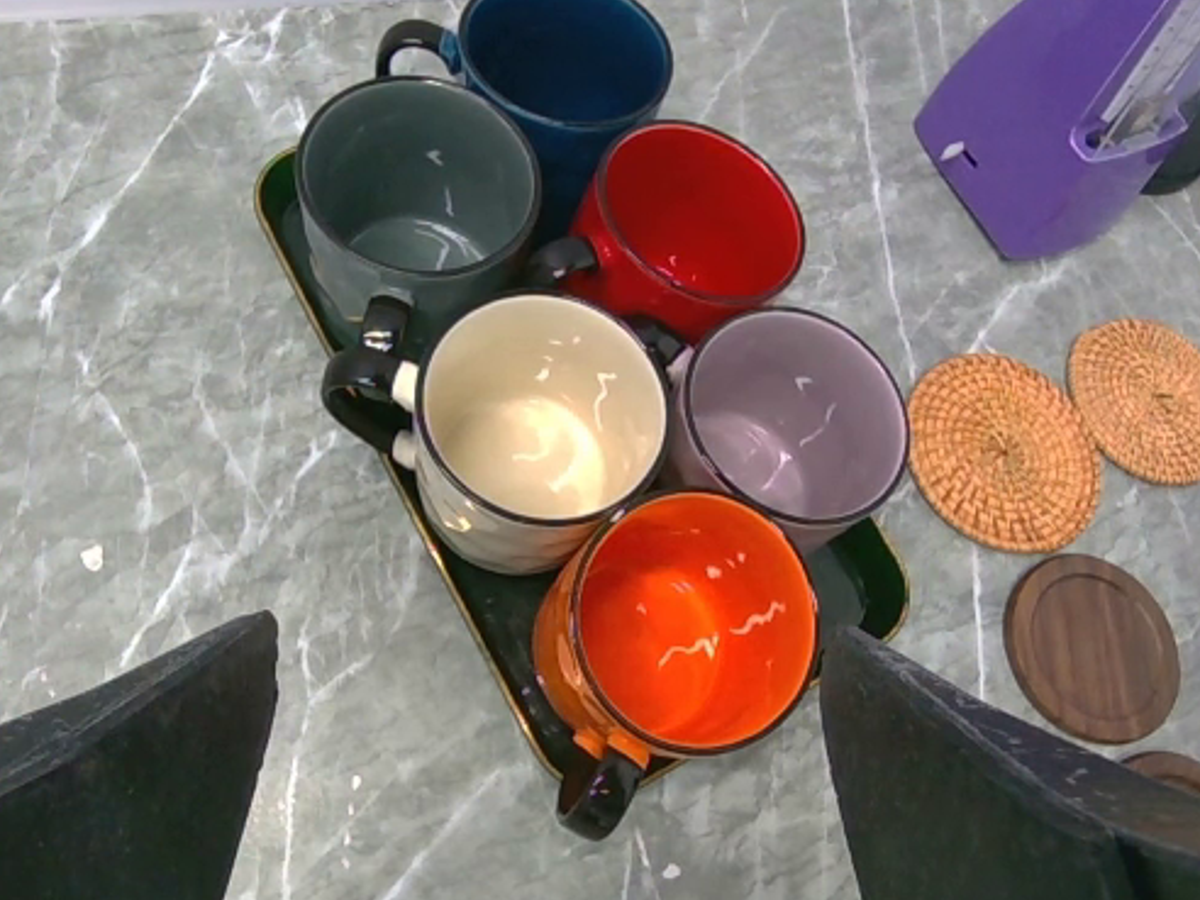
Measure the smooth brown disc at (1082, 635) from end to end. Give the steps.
Physical size ≈ 8.9 cm
Edge pixels: (1036, 566), (1147, 732)
Size in the image = √((1147 - 1036)² + (732 - 566)²) = 200 px
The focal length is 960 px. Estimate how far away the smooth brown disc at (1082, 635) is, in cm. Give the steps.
Depth = focal length · physical size / size in the image = 960 · 8.9 / 200 = 42.7 cm
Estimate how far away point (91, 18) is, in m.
0.454
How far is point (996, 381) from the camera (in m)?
0.485
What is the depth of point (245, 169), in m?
0.443
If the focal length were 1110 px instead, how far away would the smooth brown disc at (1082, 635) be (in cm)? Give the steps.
Depth = focal length · physical size / size in the image = 1110 · 8.9 / 200 = 49.4 cm
